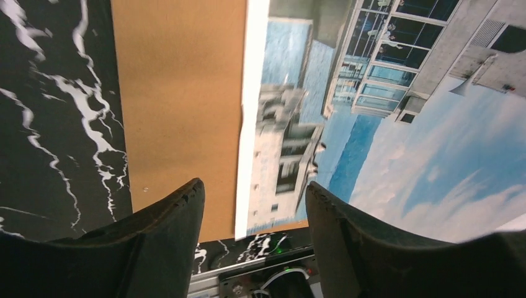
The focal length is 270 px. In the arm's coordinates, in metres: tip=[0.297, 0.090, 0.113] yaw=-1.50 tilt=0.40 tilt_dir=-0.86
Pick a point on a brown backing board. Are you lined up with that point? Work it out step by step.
Brown backing board: at (180, 37)
Where the gripper would land: (220, 113)
Gap right in the picture ≈ -0.022 m
Gap up in the picture ≈ 0.060 m
Picture right, in the arm's axes = (cos(yaw), sin(yaw)) = (cos(-1.50), sin(-1.50)) = (0.071, -0.997)
Picture up, in the arm's axes = (-sin(yaw), cos(yaw)) = (0.997, 0.071)
Move = gap right × picture right + gap up × picture up = -0.022 × (0.071, -0.997) + 0.060 × (0.997, 0.071) = (0.058, 0.026) m
New position = tip + move = (0.297, 0.090) + (0.058, 0.026) = (0.355, 0.116) m
Distance to move = √(0.058² + 0.026²) = 0.064 m
Lined up (within 0.02 m)? 0.064 ≥ 0.02, so no
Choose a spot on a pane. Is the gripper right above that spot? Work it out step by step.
Pane: at (386, 74)
Where the gripper would land: (220, 113)
Gap right in the picture ≈ 0.154 m
Gap up in the picture ≈ 0.014 m
Picture right, in the arm's axes = (cos(yaw), sin(yaw)) = (cos(-1.50), sin(-1.50)) = (0.071, -0.997)
Picture up, in the arm's axes = (-sin(yaw), cos(yaw)) = (0.997, 0.071)
Move = gap right × picture right + gap up × picture up = 0.154 × (0.071, -0.997) + 0.014 × (0.997, 0.071) = (0.025, -0.153) m
New position = tip + move = (0.297, 0.090) + (0.025, -0.153) = (0.322, -0.063) m
Distance to move = √(0.025² + (-0.153)²) = 0.155 m
Lined up (within 0.02 m)? 0.155 ≥ 0.02, so no
